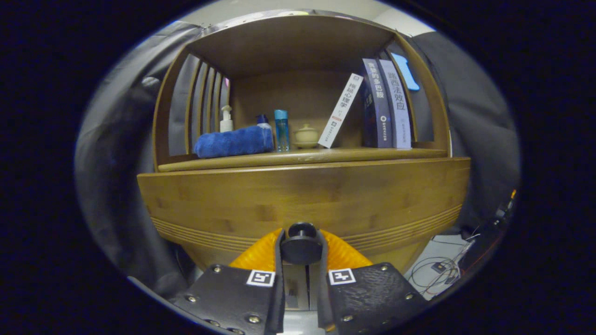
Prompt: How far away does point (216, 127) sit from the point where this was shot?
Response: Around 41.6 cm.

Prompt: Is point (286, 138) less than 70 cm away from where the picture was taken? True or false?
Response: True.

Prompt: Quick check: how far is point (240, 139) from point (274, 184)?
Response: Roughly 17.3 cm.

